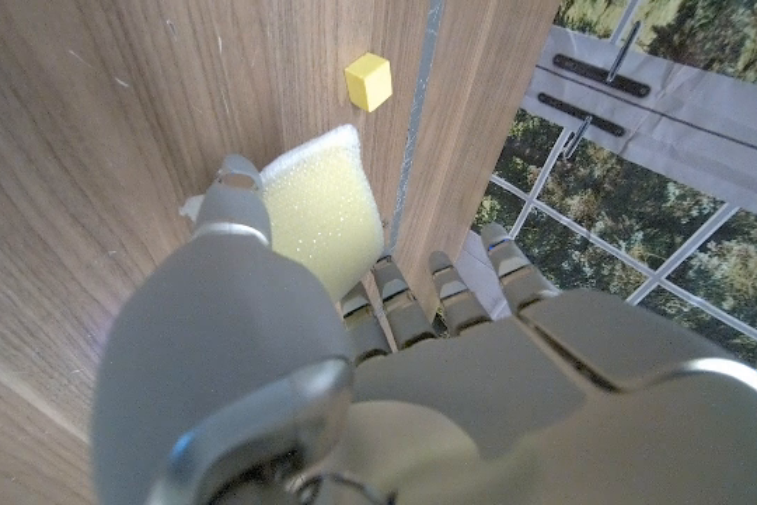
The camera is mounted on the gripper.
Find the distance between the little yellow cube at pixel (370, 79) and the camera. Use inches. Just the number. 9.0
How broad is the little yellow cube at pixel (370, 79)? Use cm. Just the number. 3.5
